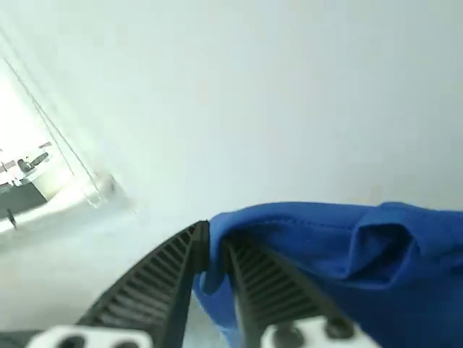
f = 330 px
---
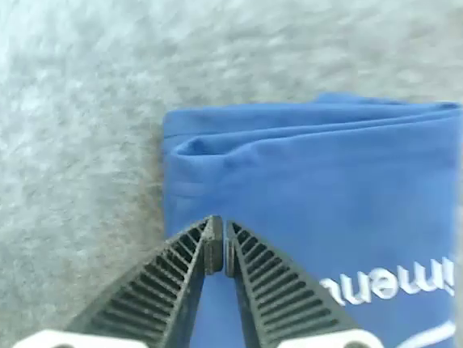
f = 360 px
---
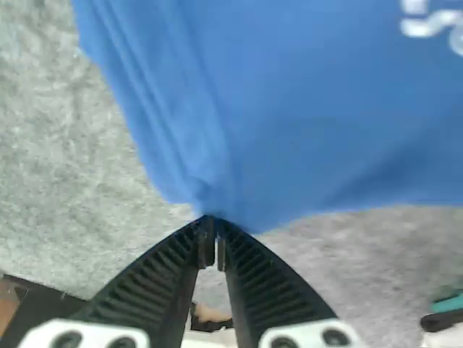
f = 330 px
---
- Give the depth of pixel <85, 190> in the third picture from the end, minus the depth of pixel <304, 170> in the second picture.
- 14.6 inches
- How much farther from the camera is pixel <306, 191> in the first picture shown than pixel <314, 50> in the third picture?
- 14.8 inches
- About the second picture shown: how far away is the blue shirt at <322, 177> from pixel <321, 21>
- 3.0 inches
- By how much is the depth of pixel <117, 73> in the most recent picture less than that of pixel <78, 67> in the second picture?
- 1.9 inches
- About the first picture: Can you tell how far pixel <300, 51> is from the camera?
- 15.2 inches
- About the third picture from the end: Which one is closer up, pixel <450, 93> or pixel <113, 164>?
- Pixel <450, 93>
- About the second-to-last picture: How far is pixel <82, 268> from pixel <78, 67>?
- 3.9 inches
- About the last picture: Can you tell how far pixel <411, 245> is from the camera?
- 7.3 inches
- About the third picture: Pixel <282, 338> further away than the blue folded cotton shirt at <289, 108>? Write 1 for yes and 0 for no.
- 0
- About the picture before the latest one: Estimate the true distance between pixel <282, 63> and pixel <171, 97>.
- 2.2 inches
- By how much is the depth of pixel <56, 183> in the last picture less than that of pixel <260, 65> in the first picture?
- 8.9 inches
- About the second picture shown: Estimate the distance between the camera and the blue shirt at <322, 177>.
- 6.3 inches
